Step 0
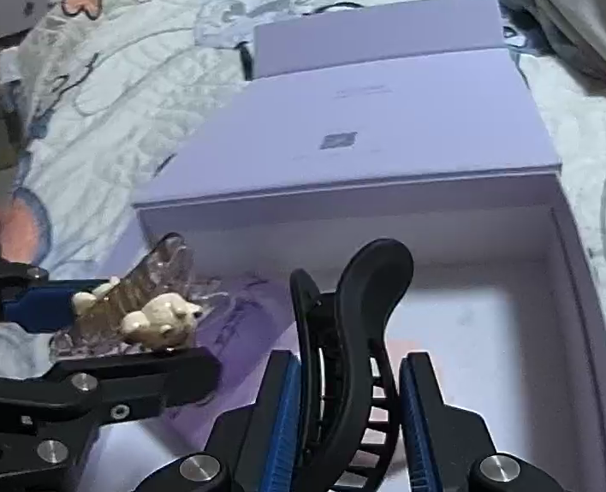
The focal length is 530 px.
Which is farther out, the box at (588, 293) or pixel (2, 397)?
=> box at (588, 293)
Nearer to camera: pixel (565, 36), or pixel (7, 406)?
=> pixel (7, 406)
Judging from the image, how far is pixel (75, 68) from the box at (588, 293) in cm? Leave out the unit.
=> 53
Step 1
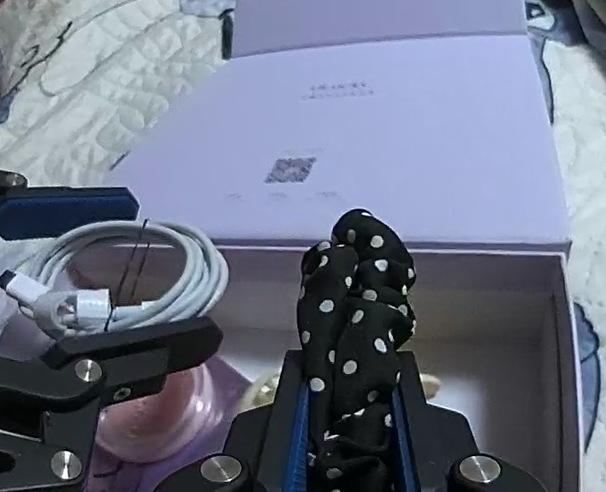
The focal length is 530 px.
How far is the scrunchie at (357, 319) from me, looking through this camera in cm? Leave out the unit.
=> 11
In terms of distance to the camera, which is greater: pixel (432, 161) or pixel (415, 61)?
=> pixel (415, 61)
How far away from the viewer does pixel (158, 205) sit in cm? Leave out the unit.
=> 23
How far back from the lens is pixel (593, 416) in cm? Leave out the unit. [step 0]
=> 16
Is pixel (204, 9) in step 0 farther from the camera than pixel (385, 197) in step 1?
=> yes
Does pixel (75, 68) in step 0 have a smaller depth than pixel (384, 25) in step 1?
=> no
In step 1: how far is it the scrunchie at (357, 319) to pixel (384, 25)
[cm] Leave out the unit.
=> 29
